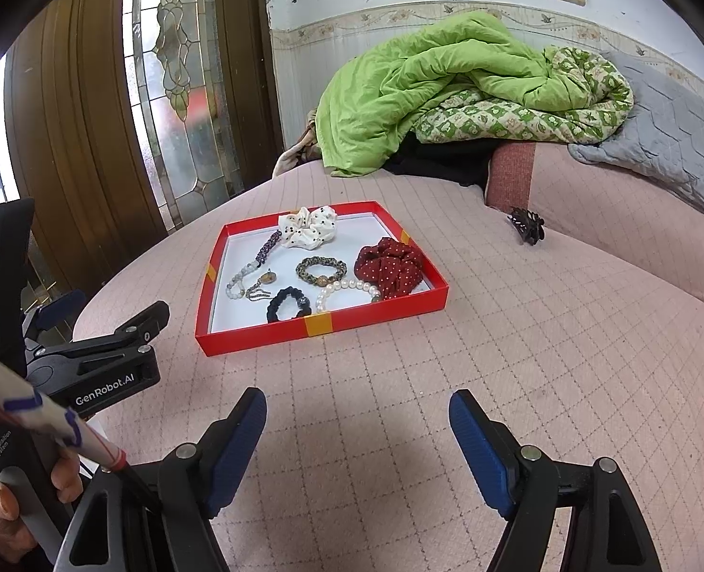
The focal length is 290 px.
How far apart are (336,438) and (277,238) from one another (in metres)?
0.294

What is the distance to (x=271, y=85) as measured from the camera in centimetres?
94.0

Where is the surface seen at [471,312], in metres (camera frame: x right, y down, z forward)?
(0.133, 0.028, 0.307)

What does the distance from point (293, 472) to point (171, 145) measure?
1.004 meters

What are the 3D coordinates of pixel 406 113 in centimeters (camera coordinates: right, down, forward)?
(12.7, -42.4, 61.4)

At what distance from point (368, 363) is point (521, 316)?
0.189 m

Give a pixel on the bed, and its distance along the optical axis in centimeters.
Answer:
[528, 366], 24.1 centimeters

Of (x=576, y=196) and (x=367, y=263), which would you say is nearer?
(x=367, y=263)

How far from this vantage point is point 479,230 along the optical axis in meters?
0.471

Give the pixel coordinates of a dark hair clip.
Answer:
(527, 225)

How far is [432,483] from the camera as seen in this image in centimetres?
16.4

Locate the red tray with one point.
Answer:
[266, 340]

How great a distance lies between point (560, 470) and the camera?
0.057 m

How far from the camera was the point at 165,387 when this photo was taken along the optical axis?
23.8cm

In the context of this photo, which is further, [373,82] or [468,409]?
[373,82]

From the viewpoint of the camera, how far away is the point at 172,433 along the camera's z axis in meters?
0.200

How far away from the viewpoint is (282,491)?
164 millimetres

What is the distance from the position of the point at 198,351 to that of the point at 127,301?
21.5 centimetres

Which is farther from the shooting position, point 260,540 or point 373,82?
point 373,82

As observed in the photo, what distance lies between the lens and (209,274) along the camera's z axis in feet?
1.133
